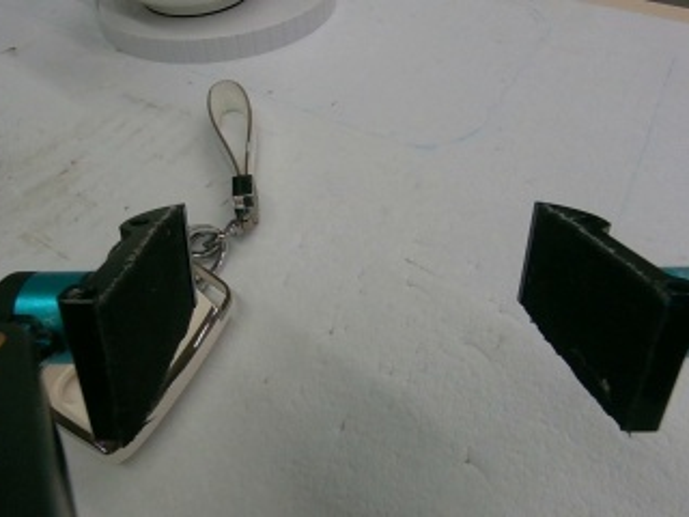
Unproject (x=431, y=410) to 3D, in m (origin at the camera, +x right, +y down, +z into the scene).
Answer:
(0.026, 0.046, 0.142)

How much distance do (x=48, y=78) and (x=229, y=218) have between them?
0.578 ft

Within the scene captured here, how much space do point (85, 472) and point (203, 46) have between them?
237 mm

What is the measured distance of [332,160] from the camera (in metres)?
0.221

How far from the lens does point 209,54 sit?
0.277 metres

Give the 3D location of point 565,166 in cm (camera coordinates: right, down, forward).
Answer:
(9.9, -4.1, 21.5)

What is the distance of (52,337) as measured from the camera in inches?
2.98

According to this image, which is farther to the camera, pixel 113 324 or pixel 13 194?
pixel 13 194

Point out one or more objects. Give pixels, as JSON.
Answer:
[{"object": "key fob", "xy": [197, 324]}]

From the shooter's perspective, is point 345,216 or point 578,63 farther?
point 578,63

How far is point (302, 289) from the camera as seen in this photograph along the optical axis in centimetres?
17.4

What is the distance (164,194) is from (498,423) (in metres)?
0.159

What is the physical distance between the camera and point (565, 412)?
142 mm

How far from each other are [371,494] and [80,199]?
17.0 cm

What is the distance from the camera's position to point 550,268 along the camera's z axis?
0.103m

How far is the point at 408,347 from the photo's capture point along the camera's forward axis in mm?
157

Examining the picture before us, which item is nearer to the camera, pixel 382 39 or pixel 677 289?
pixel 677 289

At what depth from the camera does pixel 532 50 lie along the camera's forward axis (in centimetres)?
28.5
